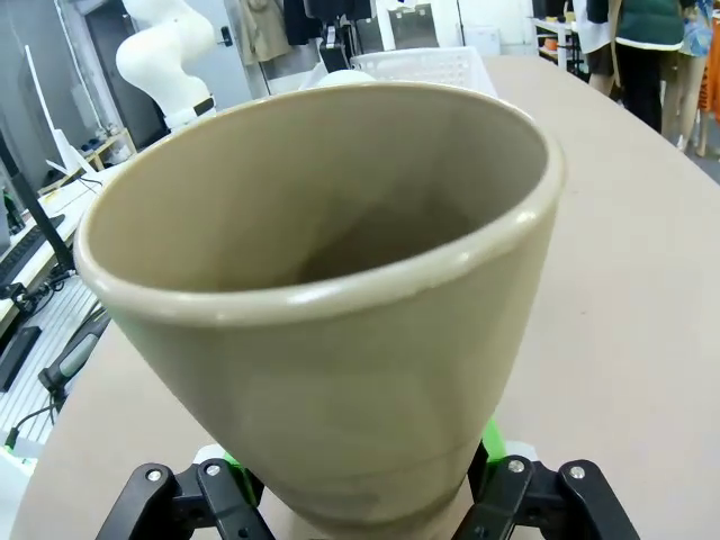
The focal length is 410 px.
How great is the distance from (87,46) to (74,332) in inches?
171.24

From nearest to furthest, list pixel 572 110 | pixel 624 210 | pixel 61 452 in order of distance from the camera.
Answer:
pixel 61 452
pixel 624 210
pixel 572 110

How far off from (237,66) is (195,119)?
121.29 inches

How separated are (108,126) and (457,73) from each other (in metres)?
3.307

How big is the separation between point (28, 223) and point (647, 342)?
1418 millimetres

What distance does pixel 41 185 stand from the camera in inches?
90.55

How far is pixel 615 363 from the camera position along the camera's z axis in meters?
0.192

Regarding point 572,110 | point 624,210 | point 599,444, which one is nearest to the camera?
point 599,444

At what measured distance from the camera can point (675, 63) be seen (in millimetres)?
1284

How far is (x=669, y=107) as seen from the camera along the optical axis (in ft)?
4.890

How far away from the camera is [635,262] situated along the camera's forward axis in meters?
0.244

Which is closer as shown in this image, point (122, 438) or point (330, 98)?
point (330, 98)

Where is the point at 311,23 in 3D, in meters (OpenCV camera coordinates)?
(-0.475, -2.424, 3.199)

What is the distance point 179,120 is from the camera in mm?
727

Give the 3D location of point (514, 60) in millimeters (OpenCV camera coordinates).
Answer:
(328, -486, 742)

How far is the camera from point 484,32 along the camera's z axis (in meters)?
3.091

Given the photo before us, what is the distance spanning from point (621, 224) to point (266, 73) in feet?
13.463

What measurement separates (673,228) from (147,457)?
1.356 ft

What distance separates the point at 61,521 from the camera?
0.571 feet

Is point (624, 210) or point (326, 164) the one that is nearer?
point (326, 164)

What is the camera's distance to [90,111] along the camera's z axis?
2.798 meters

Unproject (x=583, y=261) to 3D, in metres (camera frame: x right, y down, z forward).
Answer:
(0.155, -0.017, 0.257)
